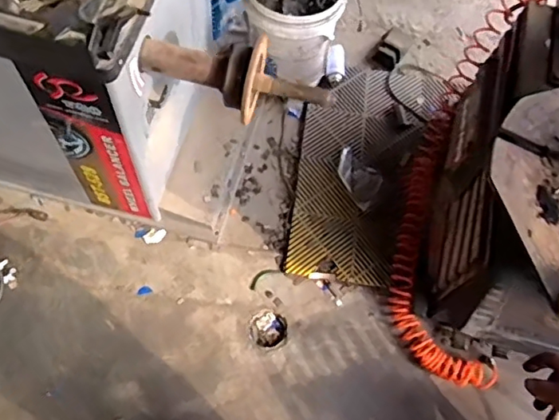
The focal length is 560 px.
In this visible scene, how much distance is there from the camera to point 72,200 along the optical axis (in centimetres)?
151.4

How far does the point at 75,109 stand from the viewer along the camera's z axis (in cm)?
108.8

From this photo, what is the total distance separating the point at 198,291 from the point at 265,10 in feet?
2.50

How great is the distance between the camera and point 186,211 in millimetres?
1500

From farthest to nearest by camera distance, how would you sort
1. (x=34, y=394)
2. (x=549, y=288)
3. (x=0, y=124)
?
(x=34, y=394) → (x=0, y=124) → (x=549, y=288)

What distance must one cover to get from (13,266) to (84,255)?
18.3 cm

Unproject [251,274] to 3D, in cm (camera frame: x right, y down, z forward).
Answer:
(-7.6, 17.5, 151.8)

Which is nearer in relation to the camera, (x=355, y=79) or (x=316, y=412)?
(x=316, y=412)

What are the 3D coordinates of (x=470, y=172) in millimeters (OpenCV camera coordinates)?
(473, -94, 1379)

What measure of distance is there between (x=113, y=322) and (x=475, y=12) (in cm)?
150.1

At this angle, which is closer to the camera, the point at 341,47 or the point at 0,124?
the point at 0,124

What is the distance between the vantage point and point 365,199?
1.60m

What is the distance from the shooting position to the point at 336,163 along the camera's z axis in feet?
5.38

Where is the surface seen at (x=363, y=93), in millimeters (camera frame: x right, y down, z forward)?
(259, -359, 1725)

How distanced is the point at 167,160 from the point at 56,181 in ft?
0.97

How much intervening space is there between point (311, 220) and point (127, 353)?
60.0 cm

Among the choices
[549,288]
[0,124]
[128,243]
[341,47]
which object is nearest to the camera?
[549,288]

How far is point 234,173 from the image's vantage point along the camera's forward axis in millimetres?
1591

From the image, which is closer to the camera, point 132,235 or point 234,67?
point 234,67

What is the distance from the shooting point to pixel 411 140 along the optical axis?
1.68 meters

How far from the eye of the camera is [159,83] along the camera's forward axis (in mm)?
1187

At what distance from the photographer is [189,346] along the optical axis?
144.3 cm

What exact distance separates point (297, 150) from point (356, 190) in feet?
0.70
